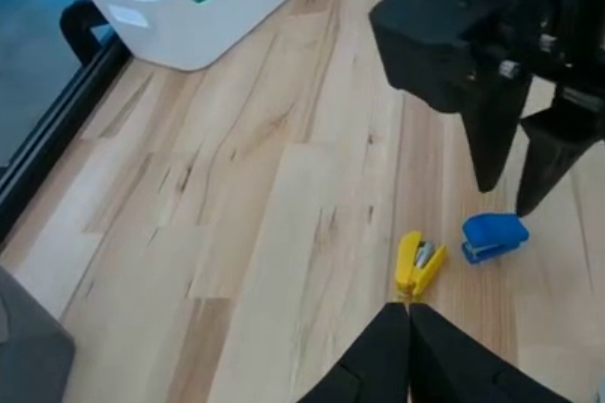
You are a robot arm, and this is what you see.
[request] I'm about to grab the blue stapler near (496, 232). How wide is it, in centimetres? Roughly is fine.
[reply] 3
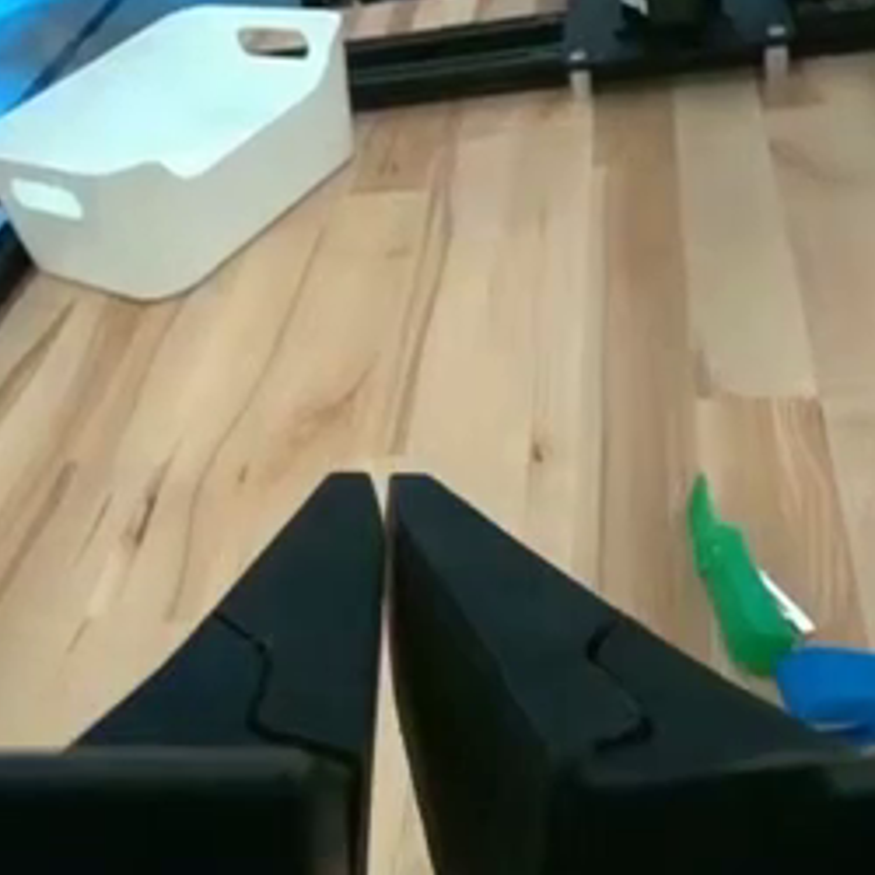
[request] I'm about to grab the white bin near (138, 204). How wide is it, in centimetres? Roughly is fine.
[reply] 21
